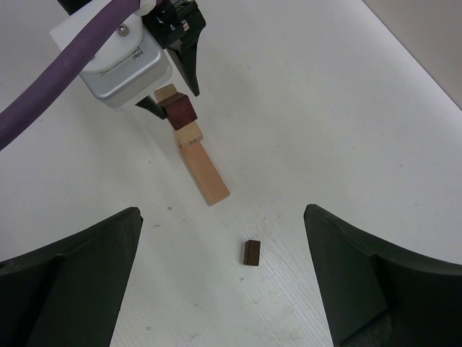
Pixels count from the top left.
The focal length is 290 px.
Operator: If I drag the small dark block at (253, 246) straight toward the dark reddish-brown block at (177, 106), which way does it move in the image, left or right?
Robot: Left.
Operator: In pixel coordinates where y counts downward from the top row, which of the dark reddish-brown block at (177, 106) or the small dark block at (253, 246) has the smaller y value?
Robot: The dark reddish-brown block.
Operator: If a laser dot intended for the dark reddish-brown block at (177, 106) fell on the small dark block at (253, 246), would the dot be off to the right or left of where it should be?
Robot: Right.
